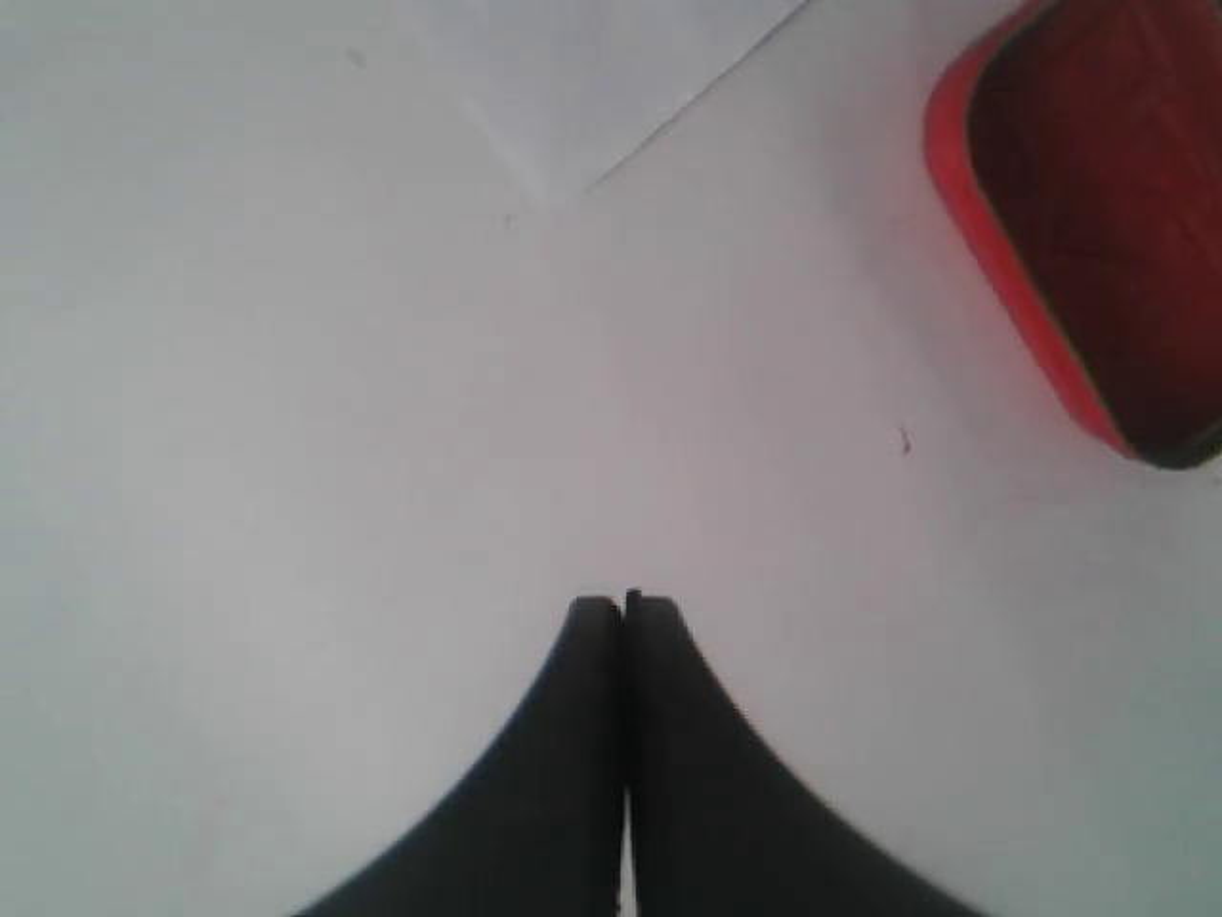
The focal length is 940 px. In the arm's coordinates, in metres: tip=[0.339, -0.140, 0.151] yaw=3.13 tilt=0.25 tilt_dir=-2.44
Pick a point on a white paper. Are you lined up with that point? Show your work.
White paper: pixel (569, 81)
Spot straight below the gripper: (519, 439)
Error right in the picture ≈ 0.014 m
Error up in the picture ≈ 0.090 m
Picture right, in the arm's axes = (cos(yaw), sin(yaw)) = (cos(3.13), sin(3.13)) = (-1.000, 0.012)
Picture up, in the arm's axes = (-sin(yaw), cos(yaw)) = (-0.012, -1.000)
Move = error right × picture right + error up × picture up = 0.014 × (-1.000, 0.012) + 0.090 × (-0.012, -1.000) = (-0.015, -0.090) m
Target = tip + move = (0.339, -0.140) + (-0.015, -0.090) = (0.324, -0.230) m
Length of the move = √((-0.015)² + (-0.090)²) = 0.091 m
Lined up (within 0.02 m)? 0.091 ≥ 0.02, so no
